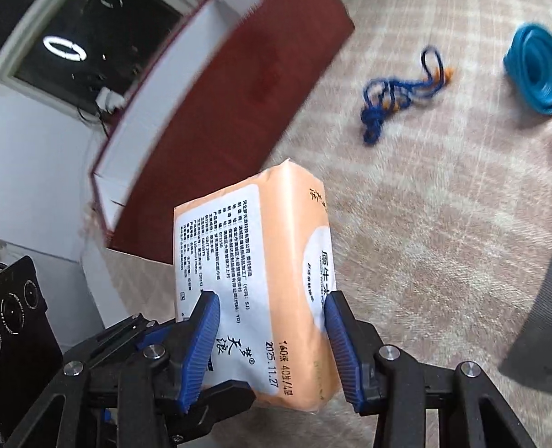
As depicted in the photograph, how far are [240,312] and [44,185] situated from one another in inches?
23.47

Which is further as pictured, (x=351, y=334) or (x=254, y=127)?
(x=254, y=127)

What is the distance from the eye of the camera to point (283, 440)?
0.170 metres

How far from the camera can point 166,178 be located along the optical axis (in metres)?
0.204

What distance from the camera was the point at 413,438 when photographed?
4.4 centimetres

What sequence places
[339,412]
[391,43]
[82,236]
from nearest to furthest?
1. [339,412]
2. [391,43]
3. [82,236]

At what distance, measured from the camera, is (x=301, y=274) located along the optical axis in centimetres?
11.0

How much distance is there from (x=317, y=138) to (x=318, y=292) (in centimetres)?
15.9

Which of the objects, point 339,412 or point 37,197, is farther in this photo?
point 37,197

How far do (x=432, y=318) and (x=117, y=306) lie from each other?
1.352 feet

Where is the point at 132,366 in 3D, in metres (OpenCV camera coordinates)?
(-0.042, 0.042, 0.068)

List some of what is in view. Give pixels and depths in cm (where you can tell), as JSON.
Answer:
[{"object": "blue collapsible cup", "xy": [539, 67]}, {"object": "blue cord", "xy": [398, 99]}, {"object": "box", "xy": [223, 114], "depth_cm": 20.9}]

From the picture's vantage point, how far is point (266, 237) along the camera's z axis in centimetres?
11.8

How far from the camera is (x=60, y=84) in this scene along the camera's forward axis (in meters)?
0.439

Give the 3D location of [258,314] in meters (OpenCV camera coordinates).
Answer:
(-0.007, 0.037, 0.113)

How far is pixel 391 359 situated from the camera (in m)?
0.072

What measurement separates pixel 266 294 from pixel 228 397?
0.158ft

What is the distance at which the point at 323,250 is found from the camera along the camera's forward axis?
12.1 centimetres
